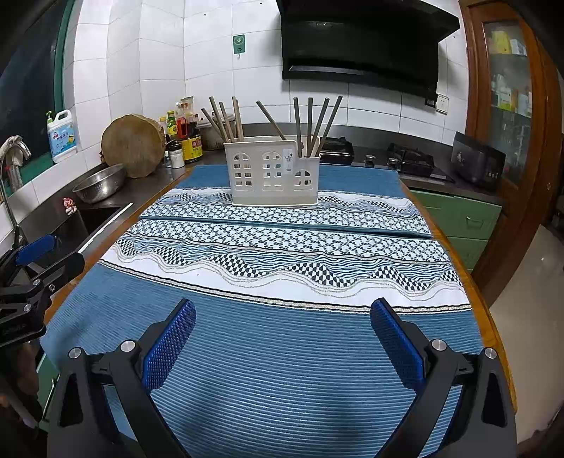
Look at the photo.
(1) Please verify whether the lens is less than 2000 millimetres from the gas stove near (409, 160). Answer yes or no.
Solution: yes
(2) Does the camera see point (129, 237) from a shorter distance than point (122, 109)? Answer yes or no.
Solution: yes
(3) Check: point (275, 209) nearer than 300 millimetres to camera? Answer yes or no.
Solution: no
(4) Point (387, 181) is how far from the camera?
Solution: Depth: 558 millimetres.
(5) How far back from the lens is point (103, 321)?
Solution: Around 225 millimetres.
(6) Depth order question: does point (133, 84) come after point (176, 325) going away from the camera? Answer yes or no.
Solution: yes
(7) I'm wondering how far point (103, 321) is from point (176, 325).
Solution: Close to 269 millimetres.
